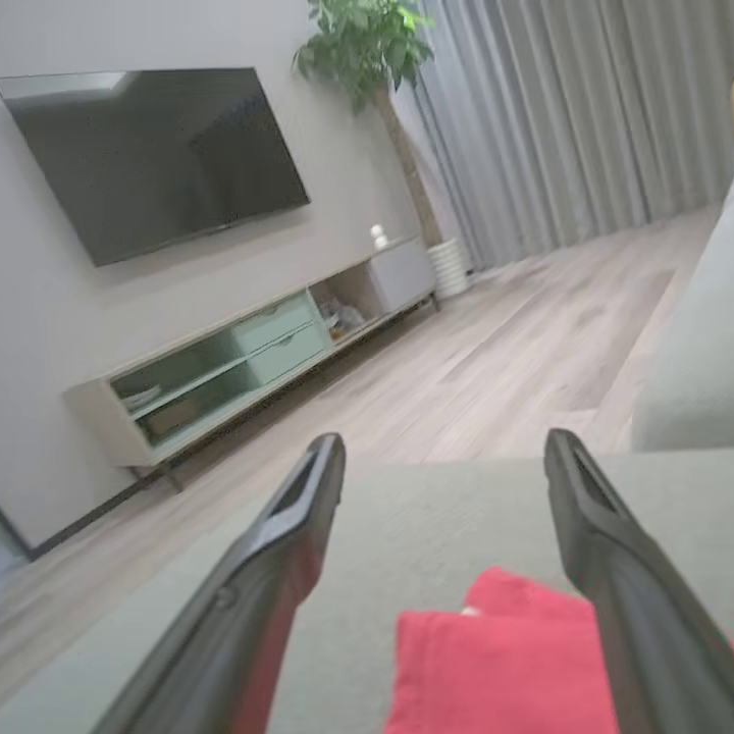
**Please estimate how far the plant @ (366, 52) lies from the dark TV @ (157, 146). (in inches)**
56.0

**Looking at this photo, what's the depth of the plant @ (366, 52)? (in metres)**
2.852

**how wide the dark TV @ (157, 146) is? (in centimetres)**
71.4

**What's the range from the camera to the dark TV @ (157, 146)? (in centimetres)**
211.6

